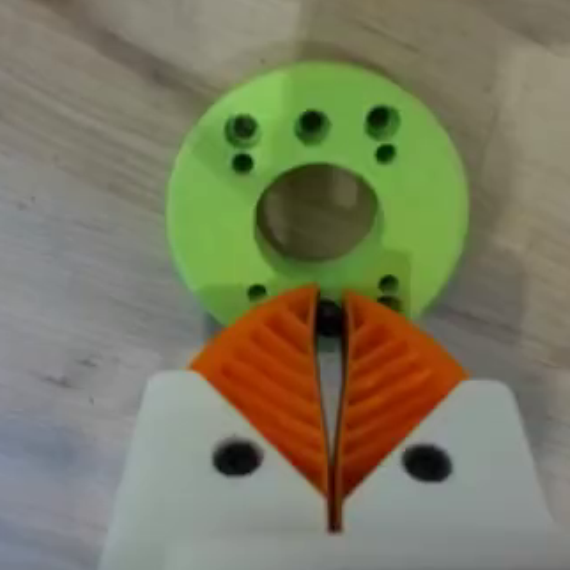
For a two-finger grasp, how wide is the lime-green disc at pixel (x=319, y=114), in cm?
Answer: I'd estimate 9.2 cm.
